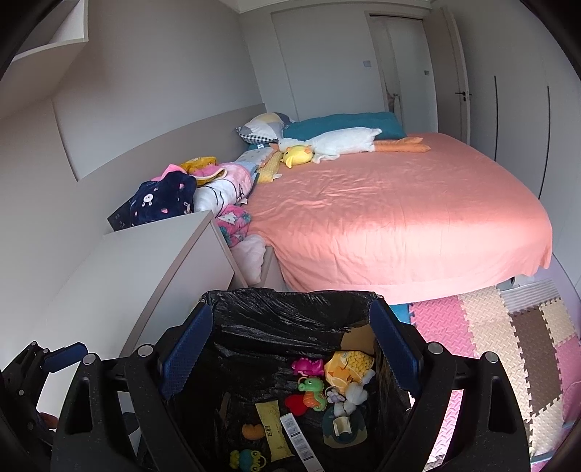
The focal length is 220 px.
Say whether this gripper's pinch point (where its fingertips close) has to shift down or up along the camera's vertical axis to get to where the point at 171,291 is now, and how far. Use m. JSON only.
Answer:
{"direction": "down", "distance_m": 0.041}

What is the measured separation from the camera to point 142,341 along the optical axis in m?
0.24

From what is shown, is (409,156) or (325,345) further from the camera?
(409,156)

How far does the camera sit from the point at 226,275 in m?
0.51

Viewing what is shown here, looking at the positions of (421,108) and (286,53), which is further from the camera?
(421,108)

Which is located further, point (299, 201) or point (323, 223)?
point (299, 201)

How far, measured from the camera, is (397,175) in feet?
3.37

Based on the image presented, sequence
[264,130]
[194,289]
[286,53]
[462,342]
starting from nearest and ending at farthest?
[194,289] < [462,342] < [264,130] < [286,53]

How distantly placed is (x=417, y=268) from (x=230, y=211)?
78.2 centimetres

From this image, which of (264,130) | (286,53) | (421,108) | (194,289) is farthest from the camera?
(421,108)

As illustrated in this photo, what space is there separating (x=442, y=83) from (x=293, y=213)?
9.156 ft

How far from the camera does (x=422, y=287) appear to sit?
841 mm

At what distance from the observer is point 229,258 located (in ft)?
1.73

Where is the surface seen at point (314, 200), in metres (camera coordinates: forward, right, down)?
(0.995, 0.107, -0.200)

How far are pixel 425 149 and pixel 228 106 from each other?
5.103ft

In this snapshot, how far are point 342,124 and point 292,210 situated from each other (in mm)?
1080

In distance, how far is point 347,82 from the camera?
2.21m

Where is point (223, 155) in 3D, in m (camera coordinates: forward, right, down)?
(1.464, -0.488, -0.636)

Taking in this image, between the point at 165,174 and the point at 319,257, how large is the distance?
0.66m

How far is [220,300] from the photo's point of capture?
37.8 cm

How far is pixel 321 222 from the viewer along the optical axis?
33.48 inches

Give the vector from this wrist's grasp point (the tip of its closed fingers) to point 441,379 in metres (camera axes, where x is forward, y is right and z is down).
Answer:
(-0.074, 0.053, 0.012)

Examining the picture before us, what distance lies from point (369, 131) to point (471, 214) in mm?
973

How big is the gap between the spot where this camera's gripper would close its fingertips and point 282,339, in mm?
307

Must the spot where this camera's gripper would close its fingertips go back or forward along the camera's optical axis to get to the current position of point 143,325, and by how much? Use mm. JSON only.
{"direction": "forward", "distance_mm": 121}

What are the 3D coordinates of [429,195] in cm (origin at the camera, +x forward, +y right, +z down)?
(82.6, 60.8, -21.5)

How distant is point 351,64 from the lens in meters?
2.04
